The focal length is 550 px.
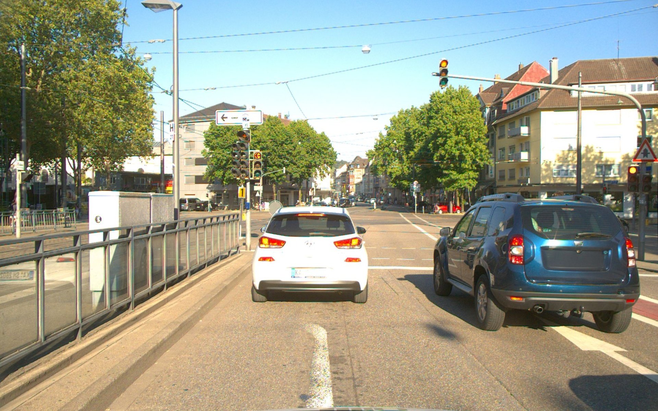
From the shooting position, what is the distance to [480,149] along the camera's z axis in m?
68.3

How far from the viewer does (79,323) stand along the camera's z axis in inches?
206

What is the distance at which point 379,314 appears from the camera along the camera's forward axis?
25.0 feet

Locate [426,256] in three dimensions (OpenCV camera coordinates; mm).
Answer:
(2750, 1557, 16542)

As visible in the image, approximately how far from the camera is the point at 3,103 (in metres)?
36.9

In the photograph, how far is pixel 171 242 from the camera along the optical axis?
8492 millimetres

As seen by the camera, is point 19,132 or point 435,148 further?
point 435,148

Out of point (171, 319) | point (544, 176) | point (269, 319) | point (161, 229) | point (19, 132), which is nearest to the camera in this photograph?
point (171, 319)

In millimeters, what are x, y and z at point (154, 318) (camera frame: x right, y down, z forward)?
(-2193, 1347, 6748)

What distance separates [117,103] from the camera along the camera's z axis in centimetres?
4477

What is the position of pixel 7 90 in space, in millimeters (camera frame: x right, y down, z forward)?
(-21466, -6964, 36372)

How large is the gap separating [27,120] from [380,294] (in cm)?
4144

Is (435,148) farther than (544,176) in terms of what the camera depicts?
Yes

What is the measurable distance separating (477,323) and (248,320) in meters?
3.02

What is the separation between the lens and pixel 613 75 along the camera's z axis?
60.9m

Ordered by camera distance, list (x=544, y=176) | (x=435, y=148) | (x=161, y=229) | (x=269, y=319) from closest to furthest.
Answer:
(x=269, y=319), (x=161, y=229), (x=544, y=176), (x=435, y=148)

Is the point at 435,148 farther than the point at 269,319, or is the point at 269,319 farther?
the point at 435,148

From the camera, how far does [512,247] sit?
6445 millimetres

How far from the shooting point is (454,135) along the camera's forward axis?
6695 cm

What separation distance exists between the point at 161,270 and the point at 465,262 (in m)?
4.41

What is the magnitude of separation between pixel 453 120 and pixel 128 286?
6218 cm

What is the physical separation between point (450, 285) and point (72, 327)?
20.1 ft

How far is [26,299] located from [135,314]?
1.82 meters
